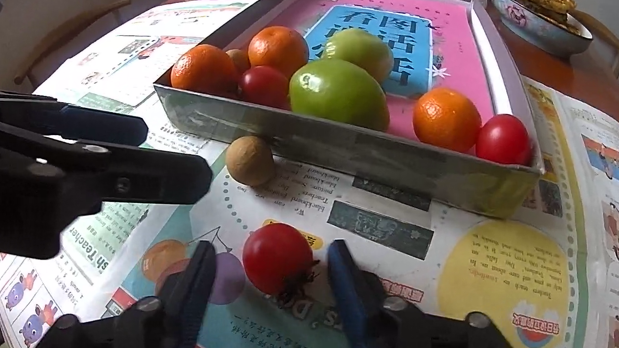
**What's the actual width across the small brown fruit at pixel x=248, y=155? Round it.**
2 centimetres

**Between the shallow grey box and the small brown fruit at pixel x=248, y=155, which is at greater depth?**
The small brown fruit

